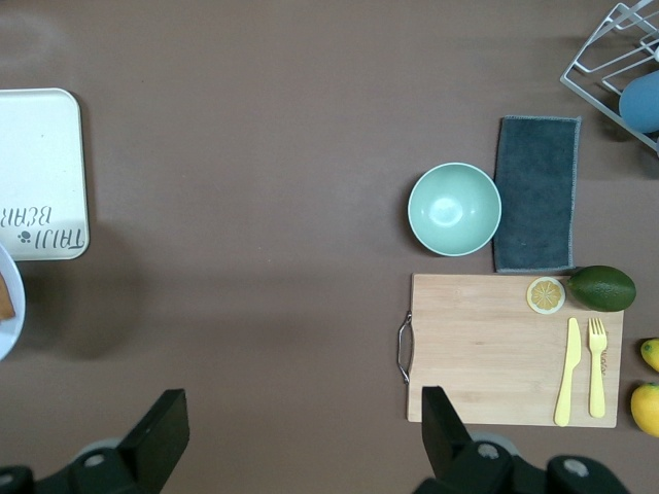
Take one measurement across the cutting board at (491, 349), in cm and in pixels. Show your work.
Real size ≈ 32.5 cm
Edge pixels: (412, 347), (620, 354)
Size in pixels = √((620 − 412)² + (354 − 347)²) = 208 px
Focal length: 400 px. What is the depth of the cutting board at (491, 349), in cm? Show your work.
Depth = focal length × real size ÷ size in pixels = 400 × 32.5 ÷ 208 = 62.5 cm
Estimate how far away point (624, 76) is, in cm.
59.4
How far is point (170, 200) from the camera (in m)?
0.62
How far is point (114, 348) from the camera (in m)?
0.64
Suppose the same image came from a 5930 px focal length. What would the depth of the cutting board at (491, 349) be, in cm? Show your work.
Depth = focal length × real size ÷ size in pixels = 5930 × 32.5 ÷ 208 = 926.6 cm
